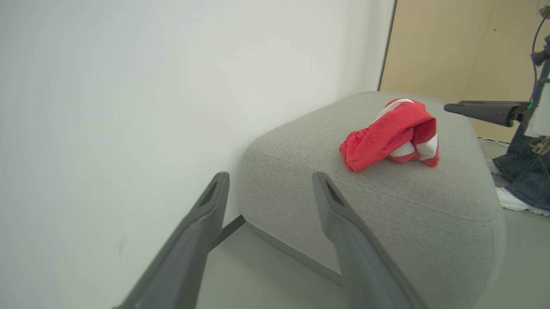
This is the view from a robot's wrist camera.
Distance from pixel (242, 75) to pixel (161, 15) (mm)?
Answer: roughly 223 mm
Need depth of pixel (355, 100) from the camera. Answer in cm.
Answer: roughly 88.9 cm
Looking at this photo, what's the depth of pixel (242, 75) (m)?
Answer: roughly 0.541 m
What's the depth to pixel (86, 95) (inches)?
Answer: roughly 12.1 in
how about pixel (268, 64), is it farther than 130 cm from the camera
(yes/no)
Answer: no
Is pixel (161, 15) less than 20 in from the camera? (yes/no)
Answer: yes
